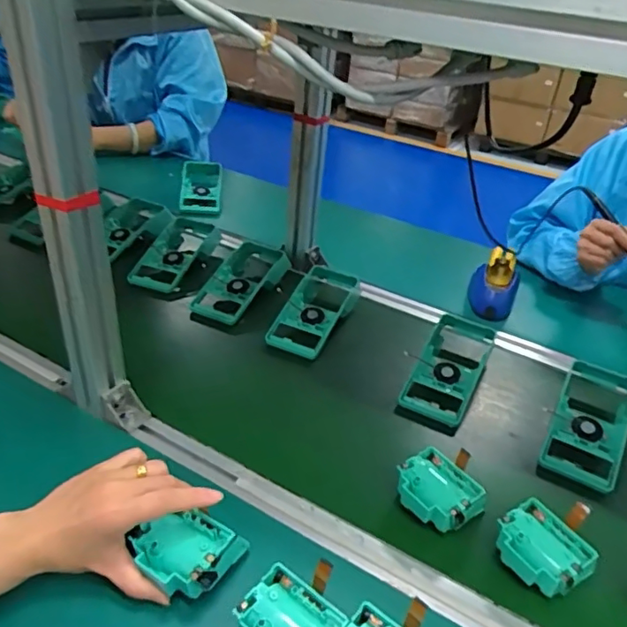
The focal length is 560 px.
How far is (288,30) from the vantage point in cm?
37.4

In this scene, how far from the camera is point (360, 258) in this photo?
4.344 ft

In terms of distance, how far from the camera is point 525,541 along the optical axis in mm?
521

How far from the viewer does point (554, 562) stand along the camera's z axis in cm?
50.6

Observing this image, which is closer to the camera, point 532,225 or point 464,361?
point 464,361

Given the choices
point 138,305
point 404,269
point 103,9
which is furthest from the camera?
point 404,269

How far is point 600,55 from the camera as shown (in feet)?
0.925

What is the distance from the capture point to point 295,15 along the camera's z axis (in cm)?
34.9

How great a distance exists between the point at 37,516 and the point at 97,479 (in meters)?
0.051

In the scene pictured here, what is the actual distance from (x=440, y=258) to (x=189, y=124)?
685 millimetres

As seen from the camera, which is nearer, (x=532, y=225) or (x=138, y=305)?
(x=138, y=305)

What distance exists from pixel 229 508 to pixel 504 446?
0.338 m

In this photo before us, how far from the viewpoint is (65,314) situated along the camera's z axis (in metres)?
0.560

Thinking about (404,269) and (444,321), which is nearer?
(444,321)

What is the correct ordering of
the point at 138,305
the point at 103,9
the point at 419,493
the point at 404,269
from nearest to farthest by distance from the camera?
1. the point at 103,9
2. the point at 419,493
3. the point at 138,305
4. the point at 404,269

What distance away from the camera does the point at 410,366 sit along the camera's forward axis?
29.49 inches

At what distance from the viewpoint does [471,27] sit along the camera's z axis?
0.989 feet

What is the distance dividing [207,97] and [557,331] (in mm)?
964

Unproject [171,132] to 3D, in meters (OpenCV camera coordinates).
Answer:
(-0.348, -0.446, 1.383)

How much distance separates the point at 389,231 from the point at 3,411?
90.2cm

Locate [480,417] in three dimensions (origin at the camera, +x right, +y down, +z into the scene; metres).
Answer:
(0.213, 0.132, 0.717)

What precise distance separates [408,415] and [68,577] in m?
0.413

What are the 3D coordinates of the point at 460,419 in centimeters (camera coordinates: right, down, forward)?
(18.3, 13.1, 70.0)
